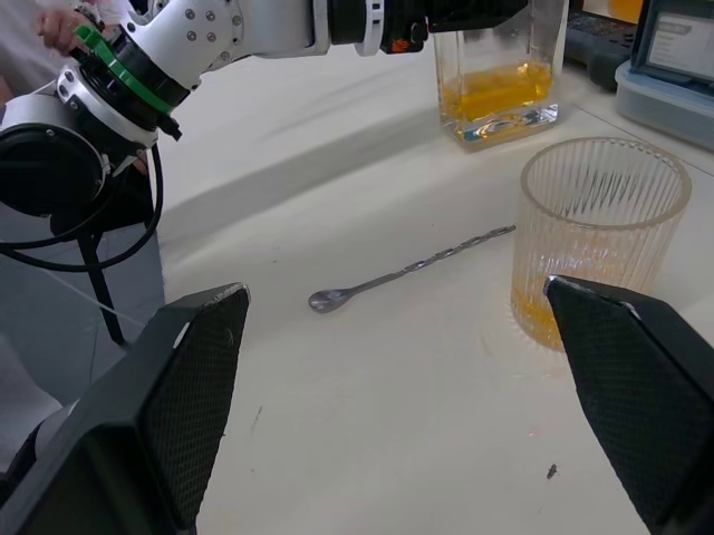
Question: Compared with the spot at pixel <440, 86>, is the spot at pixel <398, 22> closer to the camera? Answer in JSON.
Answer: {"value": true}

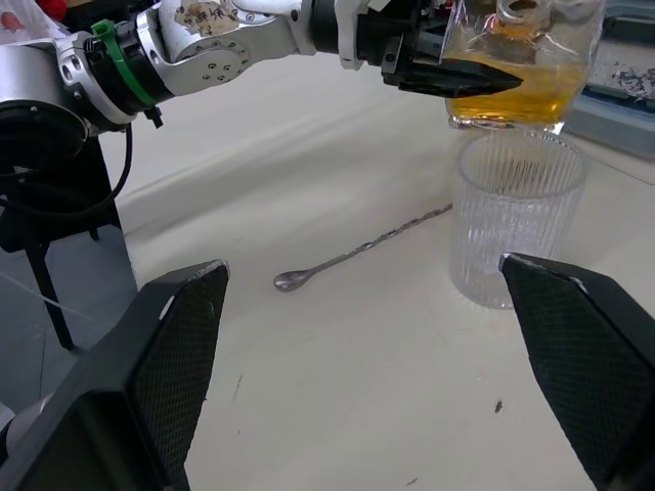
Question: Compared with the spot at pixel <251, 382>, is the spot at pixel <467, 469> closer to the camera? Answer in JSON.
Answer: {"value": true}

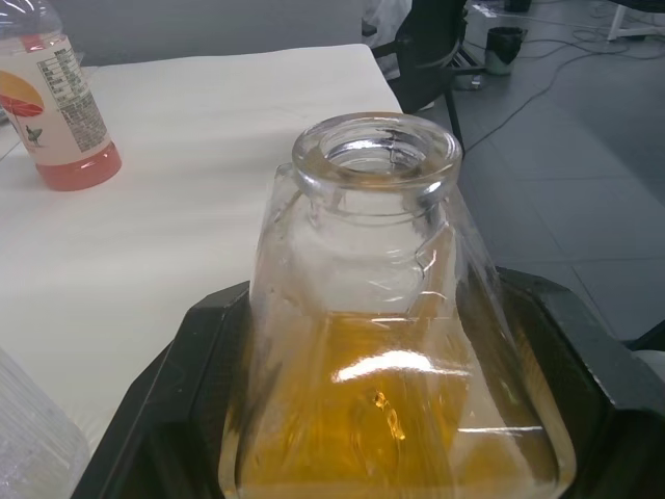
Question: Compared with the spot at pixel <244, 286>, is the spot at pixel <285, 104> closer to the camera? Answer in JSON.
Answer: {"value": false}

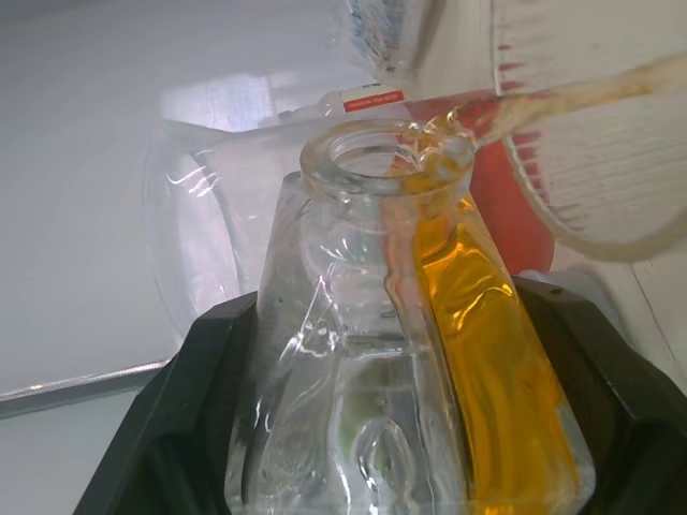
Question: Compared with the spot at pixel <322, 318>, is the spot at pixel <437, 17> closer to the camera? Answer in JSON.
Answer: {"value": false}

